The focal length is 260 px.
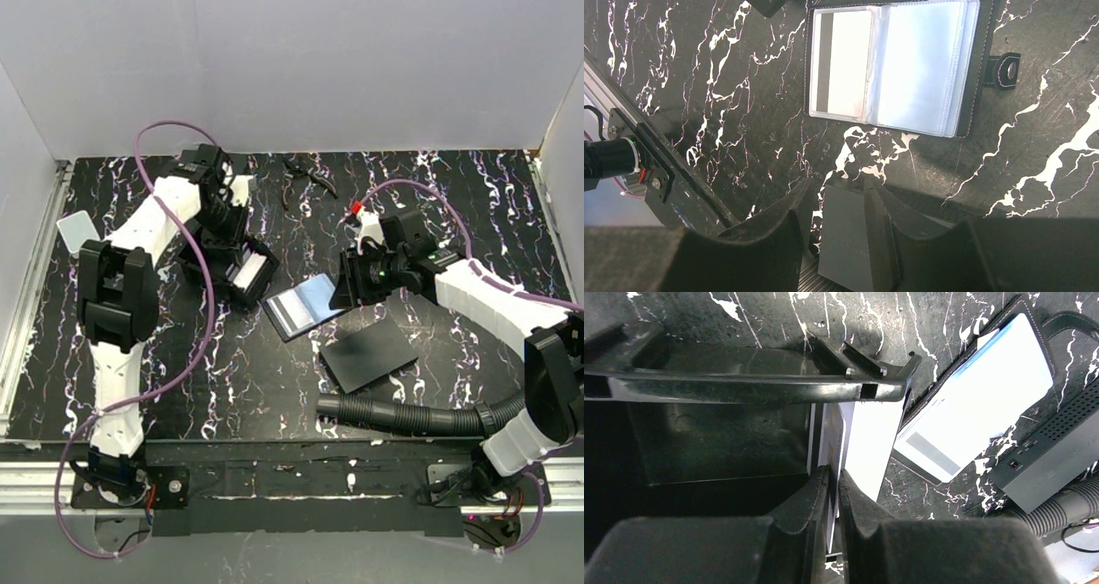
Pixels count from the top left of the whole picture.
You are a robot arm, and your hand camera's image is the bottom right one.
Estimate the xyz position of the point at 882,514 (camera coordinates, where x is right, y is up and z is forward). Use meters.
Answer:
(0.015, -0.024, 0.084)

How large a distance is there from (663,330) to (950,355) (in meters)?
0.189

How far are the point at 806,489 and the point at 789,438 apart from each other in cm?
9.7

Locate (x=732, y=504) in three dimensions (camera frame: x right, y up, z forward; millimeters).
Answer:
(-73, -44, 183)

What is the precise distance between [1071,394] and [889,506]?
0.225m

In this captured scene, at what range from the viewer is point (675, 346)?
13.5 cm

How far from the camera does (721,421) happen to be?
0.174 meters

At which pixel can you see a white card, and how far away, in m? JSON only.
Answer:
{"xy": [832, 447], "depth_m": 0.143}

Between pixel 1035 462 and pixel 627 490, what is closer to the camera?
pixel 627 490

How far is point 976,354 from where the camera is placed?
19.9cm

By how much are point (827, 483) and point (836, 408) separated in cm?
3.8

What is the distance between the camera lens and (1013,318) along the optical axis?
194 millimetres

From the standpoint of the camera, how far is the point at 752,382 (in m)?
0.096

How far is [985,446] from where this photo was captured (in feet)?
0.909

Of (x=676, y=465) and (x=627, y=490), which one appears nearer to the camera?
(x=627, y=490)

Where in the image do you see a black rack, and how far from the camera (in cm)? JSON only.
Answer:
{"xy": [735, 389], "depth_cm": 9.6}

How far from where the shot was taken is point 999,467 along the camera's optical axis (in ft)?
0.981

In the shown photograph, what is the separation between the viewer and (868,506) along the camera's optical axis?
0.088 meters

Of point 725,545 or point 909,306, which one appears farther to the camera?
point 909,306
